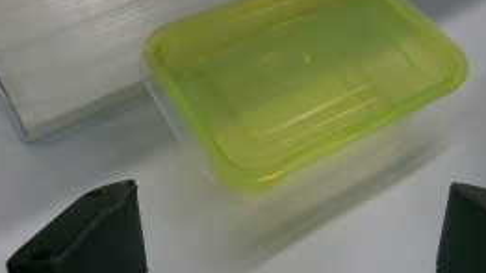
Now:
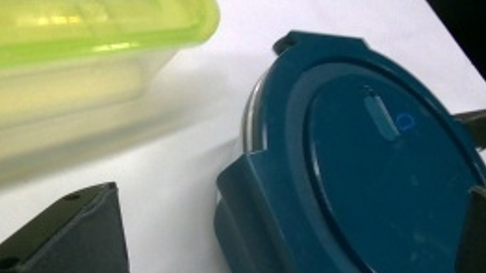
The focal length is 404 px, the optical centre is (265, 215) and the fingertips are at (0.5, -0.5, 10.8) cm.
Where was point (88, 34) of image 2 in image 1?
[368, 113]
